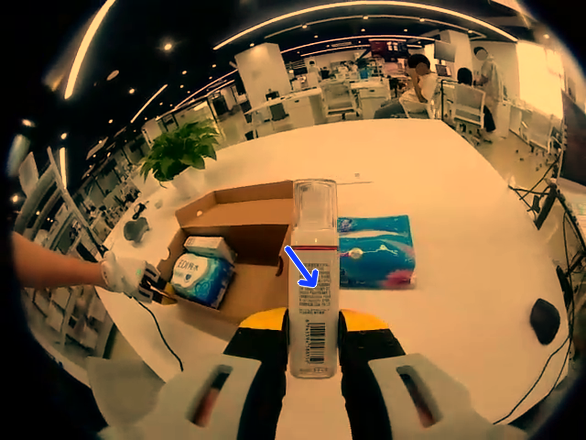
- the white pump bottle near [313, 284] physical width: 2.6 centimetres
